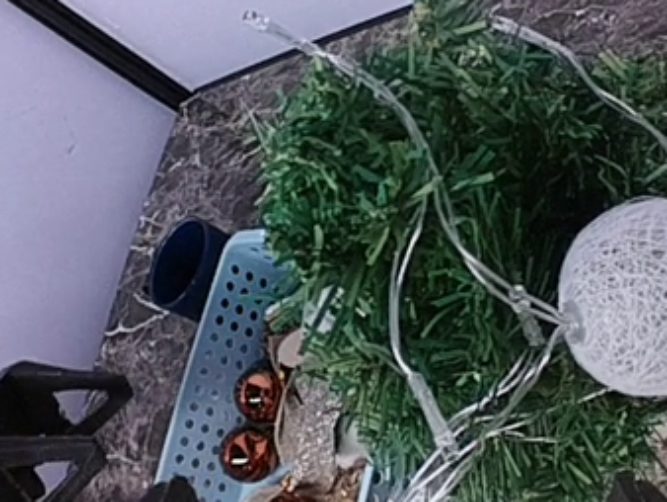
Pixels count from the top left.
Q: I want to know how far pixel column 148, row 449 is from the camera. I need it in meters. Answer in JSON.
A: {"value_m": 0.676}
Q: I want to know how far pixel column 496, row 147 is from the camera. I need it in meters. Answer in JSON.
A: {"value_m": 0.185}
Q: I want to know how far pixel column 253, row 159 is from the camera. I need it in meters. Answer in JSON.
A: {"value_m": 0.753}
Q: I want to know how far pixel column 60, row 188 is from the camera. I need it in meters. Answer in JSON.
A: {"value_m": 0.861}
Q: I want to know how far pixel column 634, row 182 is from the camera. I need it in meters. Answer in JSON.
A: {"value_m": 0.186}
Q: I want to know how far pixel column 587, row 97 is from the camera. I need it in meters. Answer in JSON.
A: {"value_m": 0.198}
